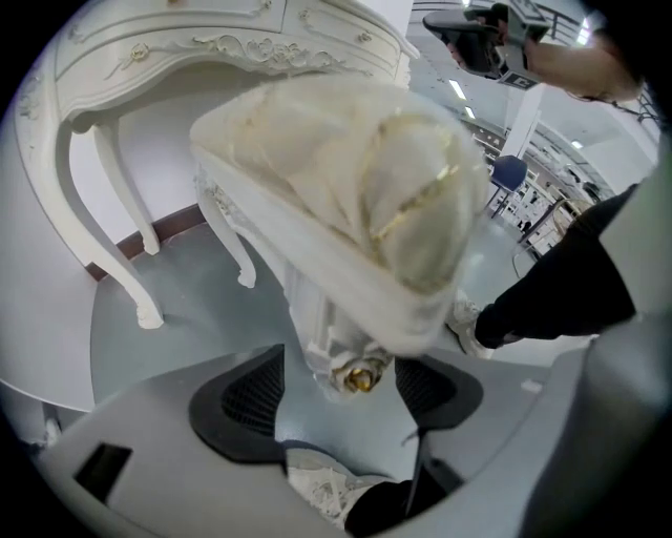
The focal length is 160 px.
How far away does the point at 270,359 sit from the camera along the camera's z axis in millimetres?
66

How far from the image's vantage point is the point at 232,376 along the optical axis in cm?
4.9

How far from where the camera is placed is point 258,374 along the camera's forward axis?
5.8 centimetres

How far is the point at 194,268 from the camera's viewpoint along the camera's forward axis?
0.481m

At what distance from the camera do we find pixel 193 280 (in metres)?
0.460

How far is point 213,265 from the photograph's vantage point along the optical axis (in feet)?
1.661

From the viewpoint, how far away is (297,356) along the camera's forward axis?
1.307ft

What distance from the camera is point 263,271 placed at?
527mm
